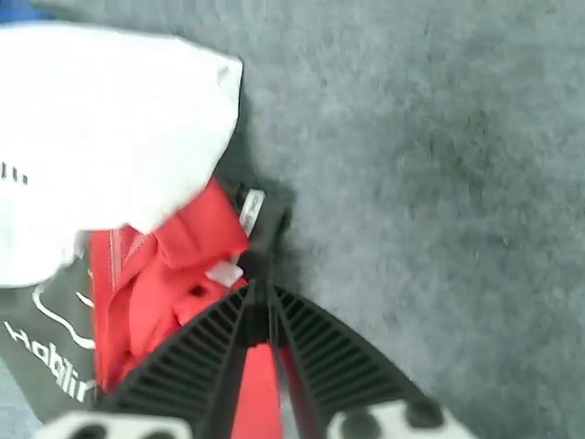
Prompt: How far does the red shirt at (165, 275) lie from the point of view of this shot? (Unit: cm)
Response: 19.0 centimeters

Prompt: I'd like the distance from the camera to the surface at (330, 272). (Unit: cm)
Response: 26.1 centimeters

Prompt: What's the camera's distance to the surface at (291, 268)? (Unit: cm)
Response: 26.2 centimeters

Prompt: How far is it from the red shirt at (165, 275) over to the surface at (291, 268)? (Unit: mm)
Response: 93 millimeters

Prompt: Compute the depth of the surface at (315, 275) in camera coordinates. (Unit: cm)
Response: 26.2 centimeters

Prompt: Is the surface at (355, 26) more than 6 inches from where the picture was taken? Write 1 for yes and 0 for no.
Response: 1

